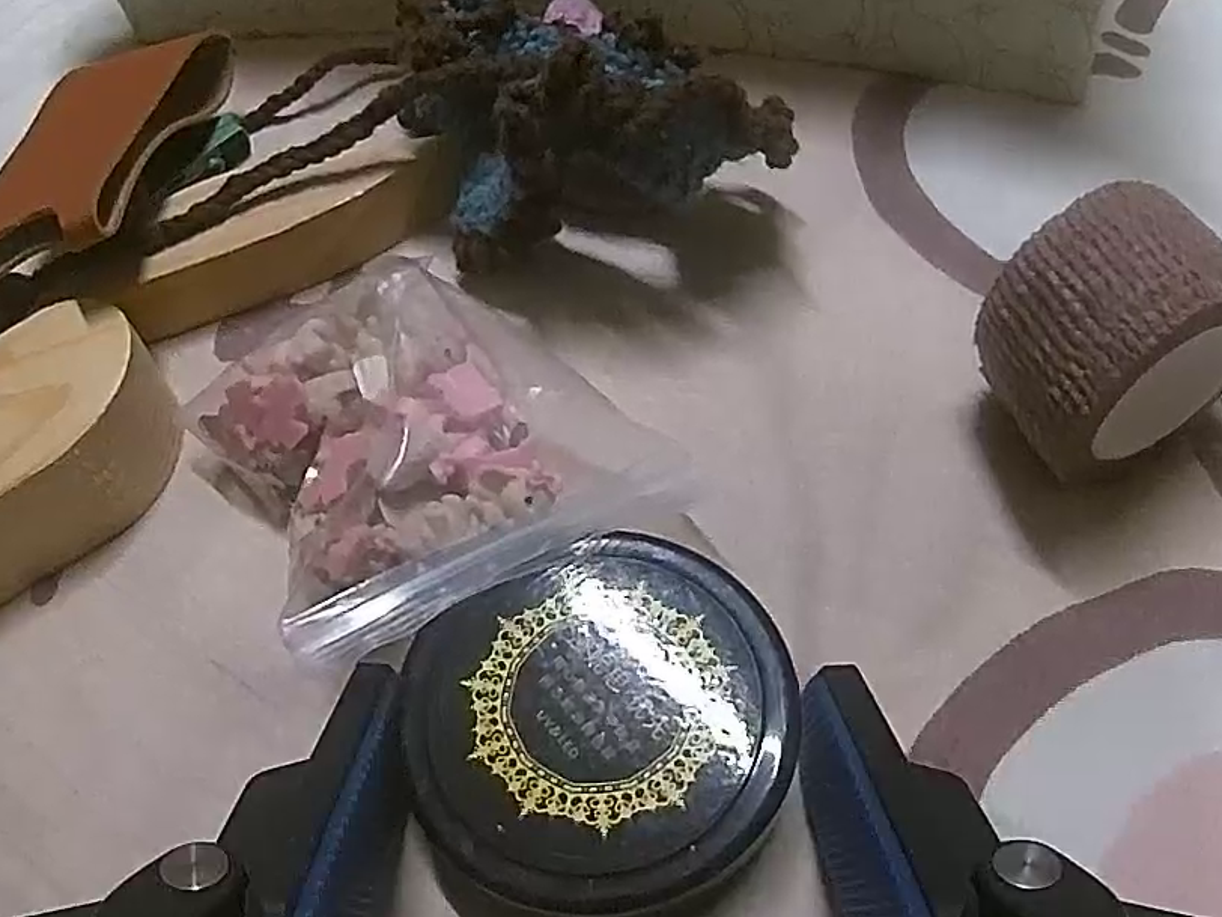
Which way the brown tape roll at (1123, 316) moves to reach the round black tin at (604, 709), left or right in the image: left.
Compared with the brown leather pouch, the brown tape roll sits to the right in the photo.
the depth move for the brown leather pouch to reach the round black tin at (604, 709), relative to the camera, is closer
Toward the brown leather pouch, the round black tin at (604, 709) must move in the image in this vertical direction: up.
